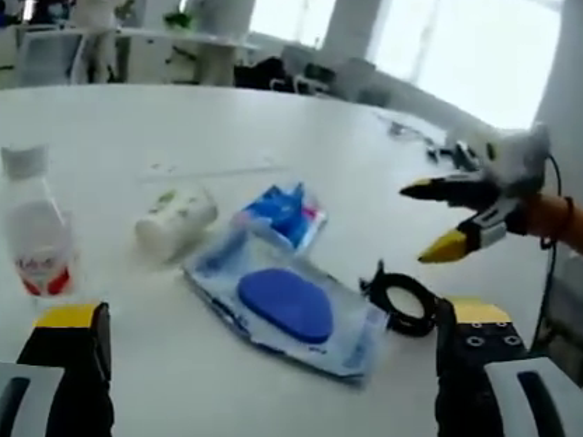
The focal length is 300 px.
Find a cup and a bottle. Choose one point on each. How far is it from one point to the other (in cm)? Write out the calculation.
Cup: pixel (182, 212), depth ≈ 31.5 cm
Bottle: pixel (35, 224), depth ≈ 14.4 cm
Difference in the image plane ≈ 5.5 cm
Depth difference = 31.5 - 14.4 = 17.1 cm
Total distance = √(difference in the image plane² + depth difference²) = √(5.5² + 17.1²) = 18.0 cm
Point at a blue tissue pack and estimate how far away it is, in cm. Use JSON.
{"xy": [282, 303], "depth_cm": 29.0}
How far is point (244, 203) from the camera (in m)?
0.457
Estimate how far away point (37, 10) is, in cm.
199.3
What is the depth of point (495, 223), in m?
0.202
